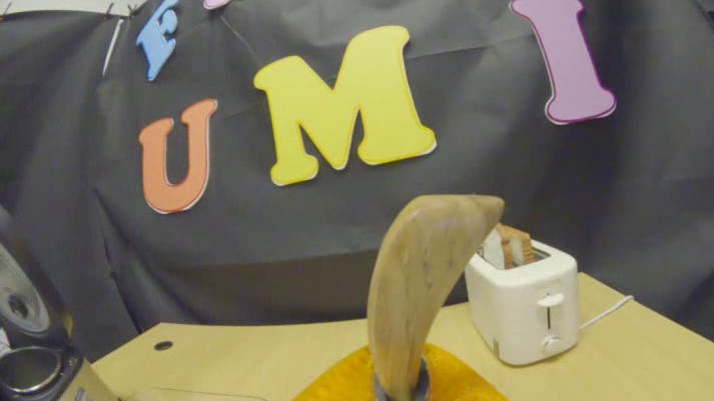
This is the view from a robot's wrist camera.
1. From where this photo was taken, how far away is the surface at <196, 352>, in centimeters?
60.1 centimeters.
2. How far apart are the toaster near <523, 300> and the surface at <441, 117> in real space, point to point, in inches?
That's roughly 15.1 inches.
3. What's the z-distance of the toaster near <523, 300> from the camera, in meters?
The depth is 0.342 meters.
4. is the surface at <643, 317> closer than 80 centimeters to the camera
Yes
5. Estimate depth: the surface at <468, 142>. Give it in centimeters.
That's 55.1 centimeters.
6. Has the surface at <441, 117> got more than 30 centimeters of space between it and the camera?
Yes
